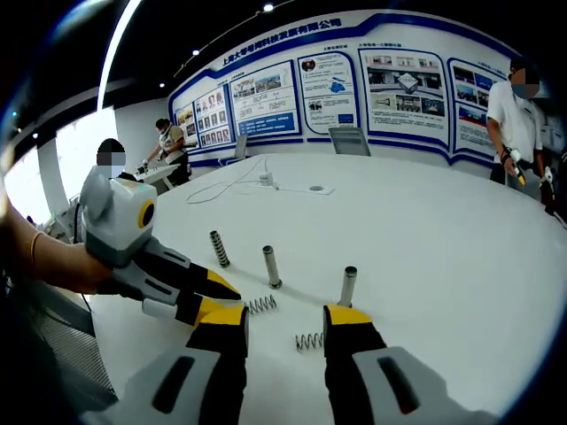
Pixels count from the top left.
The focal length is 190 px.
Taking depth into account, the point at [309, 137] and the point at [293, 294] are 2.3 m apart.
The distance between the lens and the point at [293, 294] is 0.2 m.
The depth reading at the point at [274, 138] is 2.5 m.
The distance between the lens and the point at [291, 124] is 2.2 m.
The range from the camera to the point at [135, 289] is 0.1 m.
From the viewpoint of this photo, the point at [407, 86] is 1.3 m away.
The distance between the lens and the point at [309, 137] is 2.2 m.
